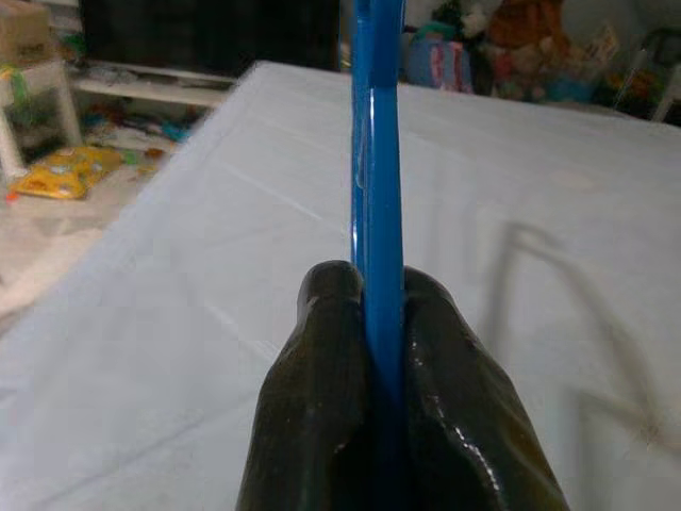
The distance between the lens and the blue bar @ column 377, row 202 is 8.1cm.
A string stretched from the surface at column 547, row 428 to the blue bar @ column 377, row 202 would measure 15.8cm.
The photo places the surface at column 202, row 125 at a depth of 45.1cm.
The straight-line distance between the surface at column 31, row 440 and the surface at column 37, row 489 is 2.0cm.
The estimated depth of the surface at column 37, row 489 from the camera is 14.2cm.
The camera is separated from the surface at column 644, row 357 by 23.3cm.
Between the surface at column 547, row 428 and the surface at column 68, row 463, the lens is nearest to the surface at column 68, row 463.
